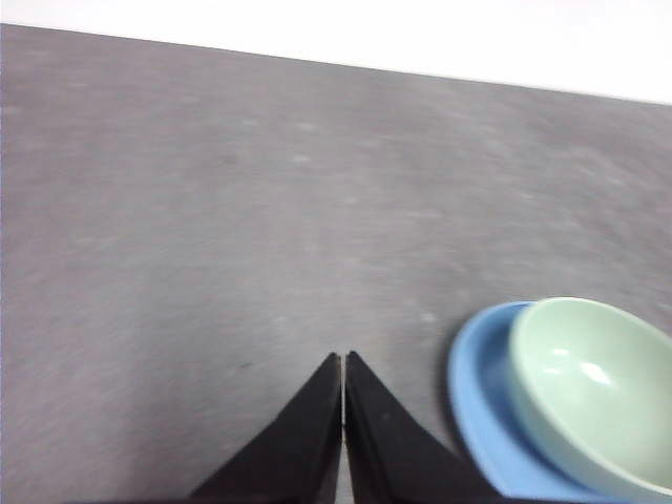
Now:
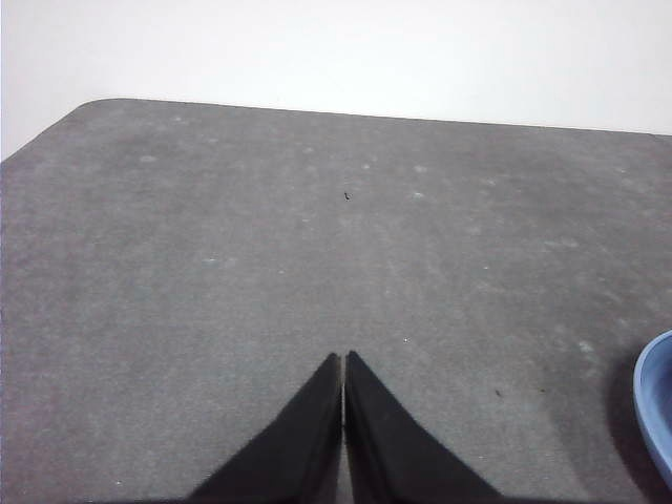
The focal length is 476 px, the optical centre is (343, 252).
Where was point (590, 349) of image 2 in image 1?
[432, 319]
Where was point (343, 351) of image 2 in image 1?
[222, 337]
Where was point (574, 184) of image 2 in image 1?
[446, 146]
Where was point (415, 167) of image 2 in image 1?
[302, 124]
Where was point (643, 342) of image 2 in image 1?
[473, 311]
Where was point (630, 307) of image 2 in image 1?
[470, 277]
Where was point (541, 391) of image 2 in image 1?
[388, 361]
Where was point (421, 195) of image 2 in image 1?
[305, 160]
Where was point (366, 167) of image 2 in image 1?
[252, 123]
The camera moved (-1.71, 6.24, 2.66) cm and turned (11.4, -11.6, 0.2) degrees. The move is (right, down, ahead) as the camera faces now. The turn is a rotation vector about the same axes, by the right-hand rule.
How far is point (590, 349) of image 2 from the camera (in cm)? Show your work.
Same point in image 1: (432, 319)
Lens distortion: small
Without the rotation = (432, 319) rotated by (-11.4, 11.6, -0.2) degrees = (546, 427)
Parallax in y = 427 - 349 = 78 px
Pixels from centre = 427 - 252 = 175 px
Depth = (focal length * move down - pixels from centre * move ahead) / parallax = (476 * 6.24 - 175 * 2.66) / 78 = (2970.24 - 465.5) / 78 = 2504.74 / 78 = 32.1 cm
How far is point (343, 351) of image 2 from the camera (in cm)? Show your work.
Same point in image 1: (222, 337)
Lens distortion: small
Without the rotation = (222, 337) rotated by (-11.4, 11.6, -0.2) degrees = (318, 436)
Parallax in y = 436 - 351 = 85 px
Pixels from centre = 436 - 252 = 184 px
Depth = (focal length * move down - pixels from centre * move ahead) / parallax = (476 * 6.24 - 184 * 2.66) / 85 = (2970.24 - 489.44) / 85 = 2480.8 / 85 = 29.2 cm
